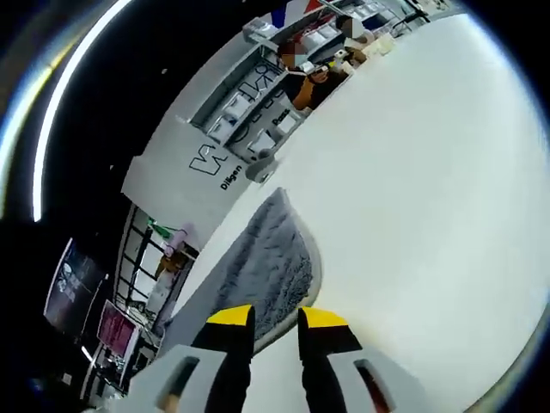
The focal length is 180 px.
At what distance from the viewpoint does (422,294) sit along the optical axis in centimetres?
6.2

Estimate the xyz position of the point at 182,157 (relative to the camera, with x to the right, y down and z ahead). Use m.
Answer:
(-1.474, -1.005, 2.449)

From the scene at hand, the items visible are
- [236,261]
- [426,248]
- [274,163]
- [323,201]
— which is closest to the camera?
[426,248]

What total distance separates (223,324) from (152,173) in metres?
3.18

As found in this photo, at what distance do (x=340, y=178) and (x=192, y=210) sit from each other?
2888mm

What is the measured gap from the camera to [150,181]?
2418mm

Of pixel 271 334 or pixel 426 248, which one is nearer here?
pixel 426 248

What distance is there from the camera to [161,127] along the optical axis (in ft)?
7.21

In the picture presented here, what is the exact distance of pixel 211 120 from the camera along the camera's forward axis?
2254 millimetres

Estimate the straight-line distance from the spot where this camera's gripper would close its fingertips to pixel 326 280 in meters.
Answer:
0.03

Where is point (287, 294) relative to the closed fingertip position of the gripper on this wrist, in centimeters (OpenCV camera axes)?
(-0.2, 0.4, 1.3)

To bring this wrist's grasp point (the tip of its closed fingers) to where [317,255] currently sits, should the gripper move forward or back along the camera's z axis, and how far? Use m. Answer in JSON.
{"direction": "forward", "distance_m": 0.029}

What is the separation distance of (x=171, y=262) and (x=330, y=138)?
3004 millimetres

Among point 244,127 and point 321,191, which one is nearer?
point 321,191

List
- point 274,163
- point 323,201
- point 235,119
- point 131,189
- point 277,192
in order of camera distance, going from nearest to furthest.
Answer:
point 323,201 < point 277,192 < point 274,163 < point 235,119 < point 131,189

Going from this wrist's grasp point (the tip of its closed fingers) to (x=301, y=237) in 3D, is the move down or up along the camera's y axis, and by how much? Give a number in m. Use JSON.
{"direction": "up", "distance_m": 0.040}

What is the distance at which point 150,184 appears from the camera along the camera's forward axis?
2.43 metres

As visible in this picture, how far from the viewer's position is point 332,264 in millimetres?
135

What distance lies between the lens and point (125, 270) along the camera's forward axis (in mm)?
3477

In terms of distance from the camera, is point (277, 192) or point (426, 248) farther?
point (277, 192)

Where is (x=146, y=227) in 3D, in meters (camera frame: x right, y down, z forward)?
(-2.840, 0.122, 3.228)

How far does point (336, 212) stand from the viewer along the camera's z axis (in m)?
0.17

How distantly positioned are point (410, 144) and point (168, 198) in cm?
309.6

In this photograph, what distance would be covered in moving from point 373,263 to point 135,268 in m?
5.13

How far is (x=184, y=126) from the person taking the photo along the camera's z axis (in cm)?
227.0

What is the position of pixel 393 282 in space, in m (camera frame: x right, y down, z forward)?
(0.064, 0.033, 0.081)

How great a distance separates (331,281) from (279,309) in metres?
0.05
